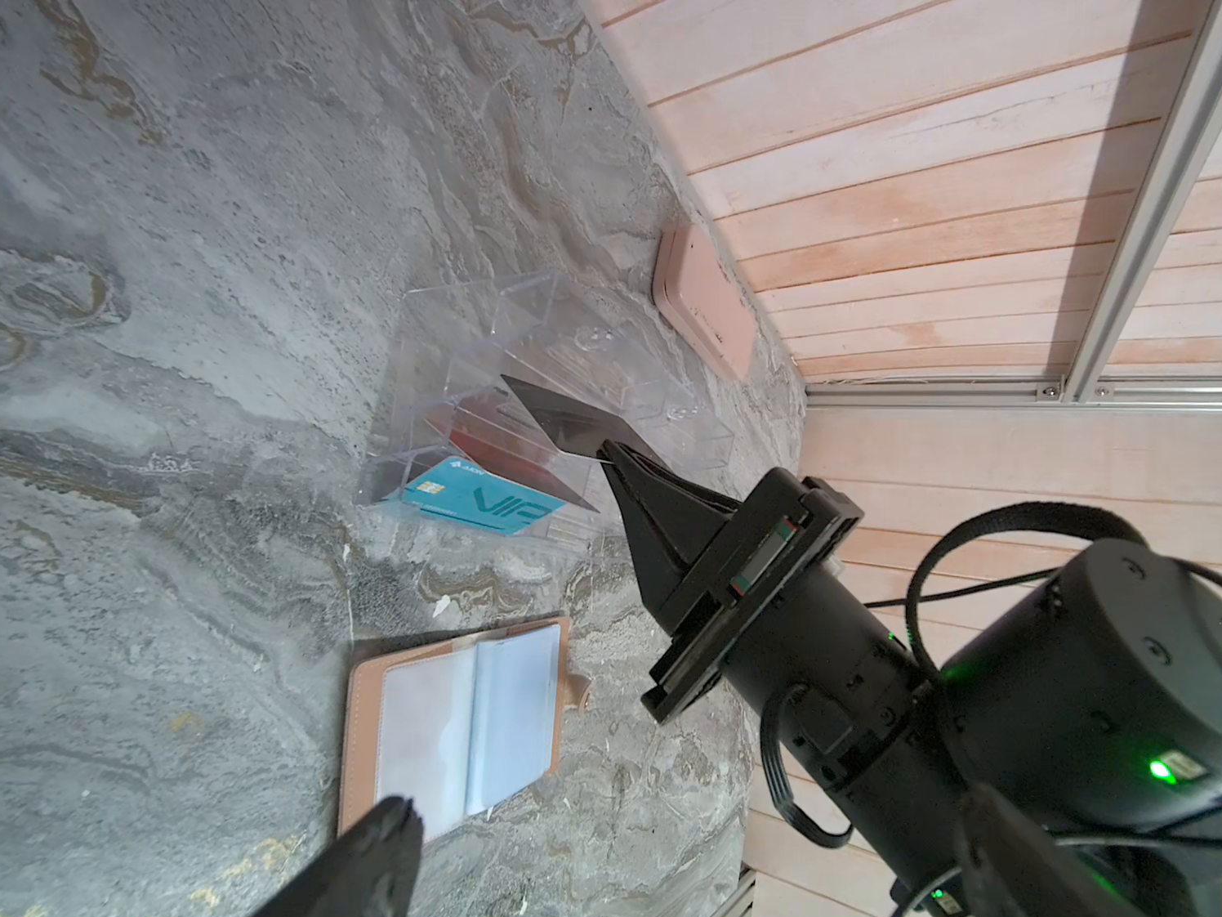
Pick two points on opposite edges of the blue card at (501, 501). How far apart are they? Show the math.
Physical span ≈ 7.1 cm
Endpoints: (417, 478), (548, 514)
Span in pixels = √((548 − 417)² + (514 − 478)²) = 136 px
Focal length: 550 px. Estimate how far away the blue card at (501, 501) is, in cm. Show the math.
Depth = focal length × physical span ÷ span in pixels = 550 × 7.1 ÷ 136 = 28.7 cm
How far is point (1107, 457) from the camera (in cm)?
75.5
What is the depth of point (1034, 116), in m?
0.43
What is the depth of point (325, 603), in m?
0.25
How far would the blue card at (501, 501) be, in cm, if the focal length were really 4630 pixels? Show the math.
Depth = focal length × physical span ÷ span in pixels = 4630 × 7.1 ÷ 136 = 241.7 cm
